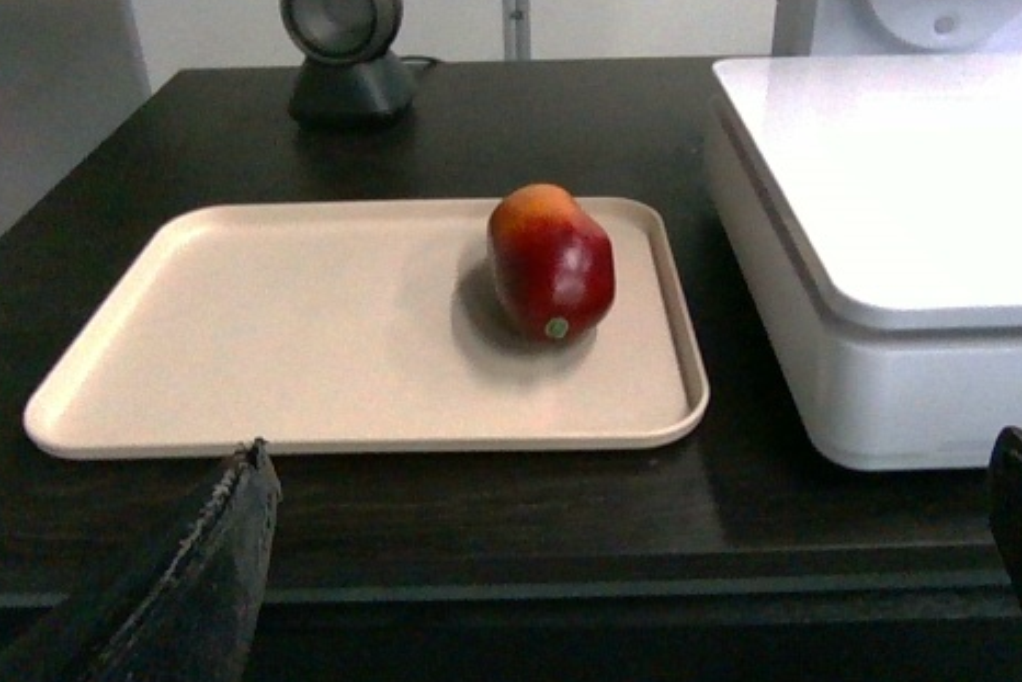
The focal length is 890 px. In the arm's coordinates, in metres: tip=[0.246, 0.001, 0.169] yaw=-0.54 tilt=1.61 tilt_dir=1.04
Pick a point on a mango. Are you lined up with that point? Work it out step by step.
Mango: at (551, 266)
Spot straight below the gripper: below the picture
Error right in the picture: about -0.009 m
Error up in the picture: about 0.287 m
Picture right, in the arm's axes = (cos(yaw), sin(yaw)) = (cos(-0.54), sin(-0.54)) = (0.858, -0.514)
Picture up, in the arm's axes = (-sin(yaw), cos(yaw)) = (0.514, 0.858)
Move = error right * picture right + error up * picture up = -0.009 * (0.858, -0.514) + 0.287 * (0.514, 0.858) = (0.140, 0.251) m
Goal = tip + move = (0.246, 0.001) + (0.140, 0.251) = (0.386, 0.252) m
Length of the move = sqrt(0.140^2 + 0.251^2) = 0.287 m
Lined up (within 0.02 m)? 0.287 >= 0.02, so no
